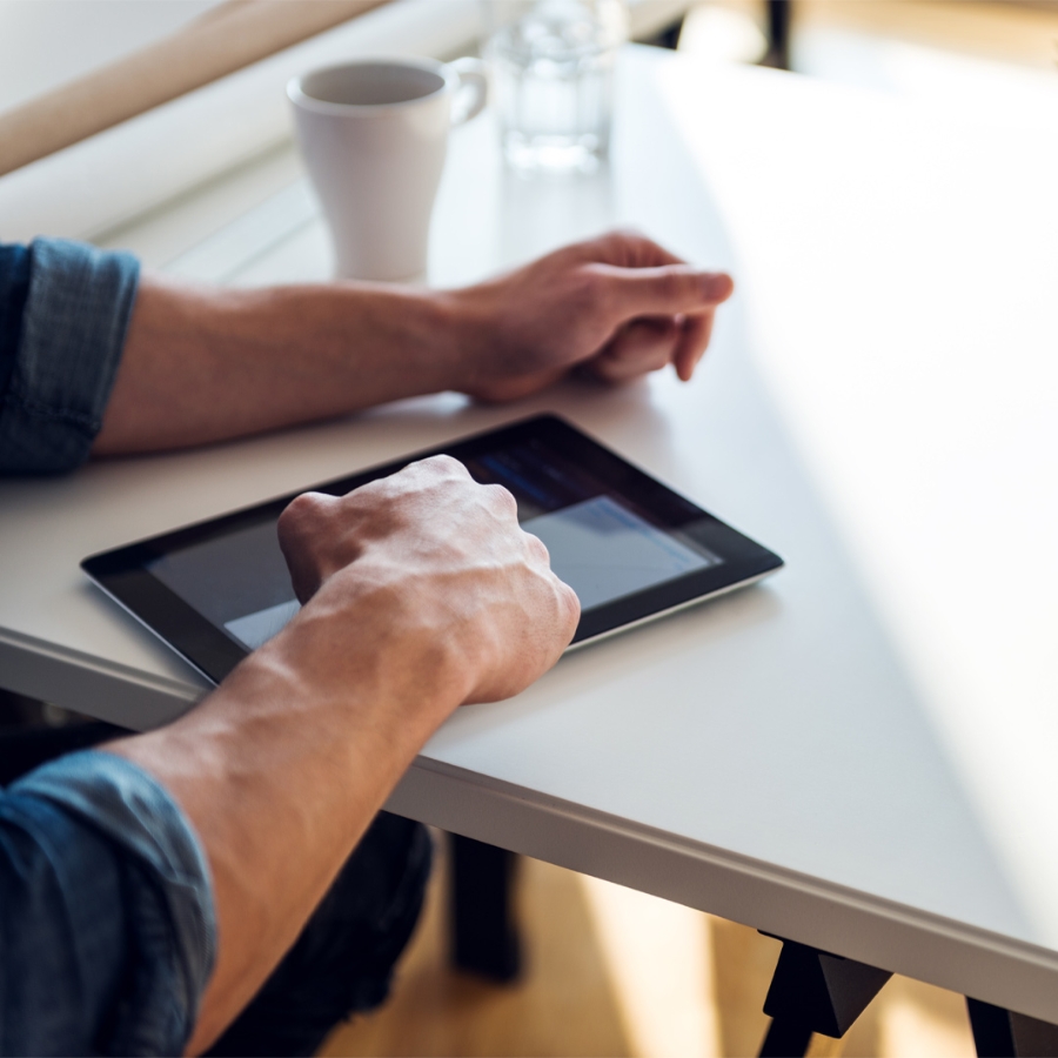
Operator: Camera distance of the white ceramic mug?
(1) 1993 mm
(2) 4012 mm
(3) 491 mm
(4) 990 mm
Robot: (4) 990 mm
Operator: Which object has the greater depth, the black tablet or the blue denim cuff at 149,842?
(1) the black tablet
(2) the blue denim cuff
Robot: (1) the black tablet
Operator: How distant is the surface at 403,301 from the black tablet at 551,495?
(1) 156 mm
(2) 29 mm
(3) 89 mm
(4) 50 mm
Robot: (1) 156 mm
Operator: Say which is more distant from the camera: the surface at 225,171 or the surface at 403,301.
(1) the surface at 225,171
(2) the surface at 403,301
Robot: (1) the surface at 225,171
Operator: What's the depth of the surface at 468,96 in this frame?
(1) 246 mm
(2) 534 mm
(3) 1156 mm
(4) 114 mm
Robot: (3) 1156 mm
Operator: Distance, the white ceramic mug at 381,153 to the surface at 554,194?
(1) 335 mm
(2) 113 mm
(3) 194 mm
(4) 65 mm
Robot: (3) 194 mm
